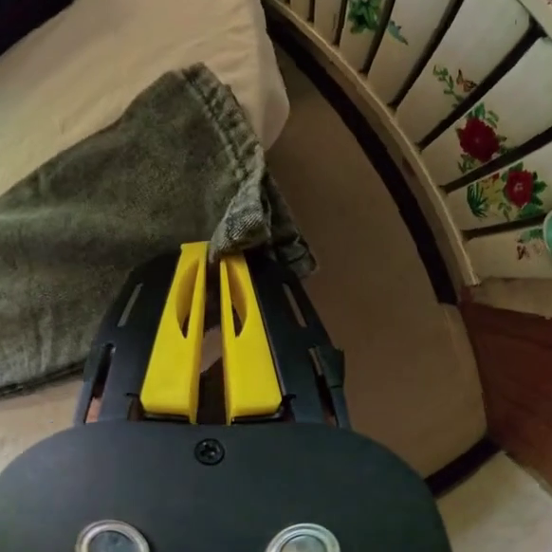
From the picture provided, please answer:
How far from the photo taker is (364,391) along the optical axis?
1.004 metres

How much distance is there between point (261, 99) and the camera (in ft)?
0.604

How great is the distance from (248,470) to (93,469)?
0.031 metres

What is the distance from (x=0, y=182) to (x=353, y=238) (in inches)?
38.71

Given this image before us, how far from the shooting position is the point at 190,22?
0.171 metres

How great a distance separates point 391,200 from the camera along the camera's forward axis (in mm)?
948

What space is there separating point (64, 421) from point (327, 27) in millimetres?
1000

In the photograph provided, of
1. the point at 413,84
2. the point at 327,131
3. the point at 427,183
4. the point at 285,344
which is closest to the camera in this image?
the point at 285,344

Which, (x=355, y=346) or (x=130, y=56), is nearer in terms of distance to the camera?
(x=130, y=56)

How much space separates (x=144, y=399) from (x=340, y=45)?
34.71 inches

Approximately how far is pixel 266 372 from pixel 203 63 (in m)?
0.235

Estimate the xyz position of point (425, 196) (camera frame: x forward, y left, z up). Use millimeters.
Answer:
(743, -466, 223)

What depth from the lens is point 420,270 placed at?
96.8 cm

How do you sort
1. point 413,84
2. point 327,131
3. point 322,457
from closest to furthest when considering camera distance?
point 322,457
point 413,84
point 327,131

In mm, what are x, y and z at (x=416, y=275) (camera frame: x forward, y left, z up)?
(970, -541, -7)

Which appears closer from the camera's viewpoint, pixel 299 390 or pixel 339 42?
pixel 299 390

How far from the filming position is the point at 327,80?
805 mm

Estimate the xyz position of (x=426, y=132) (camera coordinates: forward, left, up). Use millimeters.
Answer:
(547, -383, 324)

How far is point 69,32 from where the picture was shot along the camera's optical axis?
0.167m

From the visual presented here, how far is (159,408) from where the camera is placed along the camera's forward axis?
5.8 cm

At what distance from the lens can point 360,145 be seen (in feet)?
3.058

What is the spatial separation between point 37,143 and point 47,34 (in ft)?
0.632

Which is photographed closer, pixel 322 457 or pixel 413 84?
pixel 322 457
